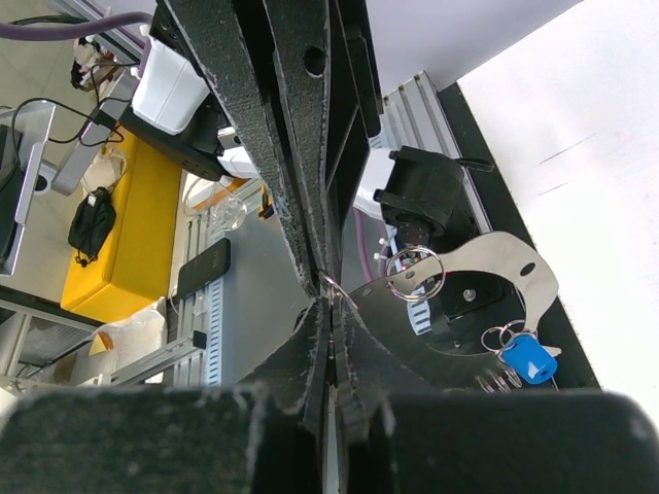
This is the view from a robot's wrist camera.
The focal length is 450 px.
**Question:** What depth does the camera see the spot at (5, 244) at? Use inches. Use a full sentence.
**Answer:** Relative to the camera, the spot at (5, 244) sits at a depth of 17.3 in.

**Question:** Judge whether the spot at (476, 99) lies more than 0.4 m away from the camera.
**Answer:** yep

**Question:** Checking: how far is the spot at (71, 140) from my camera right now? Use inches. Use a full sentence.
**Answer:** The z-distance from the camera to the spot at (71, 140) is 24.4 in.

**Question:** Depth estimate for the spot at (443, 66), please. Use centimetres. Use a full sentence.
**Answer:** In camera coordinates, the spot at (443, 66) has a depth of 69.3 cm.

